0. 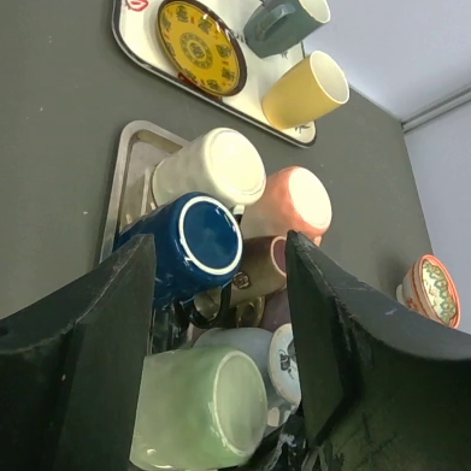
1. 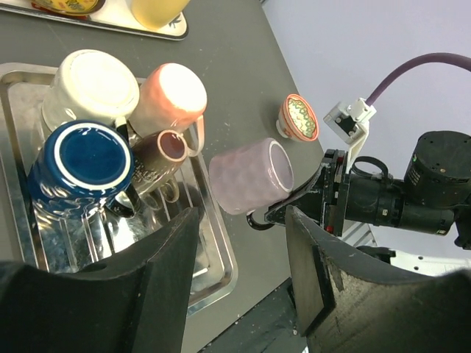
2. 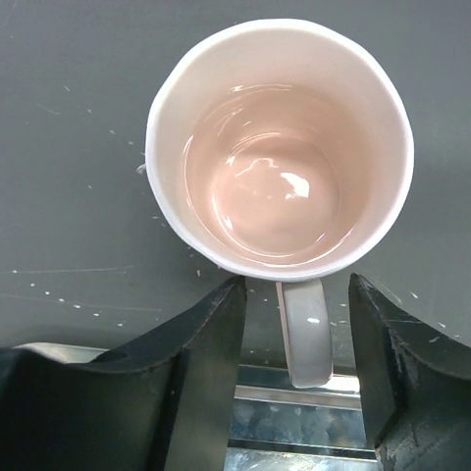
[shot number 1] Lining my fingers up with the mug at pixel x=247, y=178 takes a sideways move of 0.8 centimeters right.
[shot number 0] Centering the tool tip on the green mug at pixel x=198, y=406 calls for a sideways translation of 1.3 centimeters left.
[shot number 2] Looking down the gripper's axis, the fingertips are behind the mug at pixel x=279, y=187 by 6.6 centimeters.
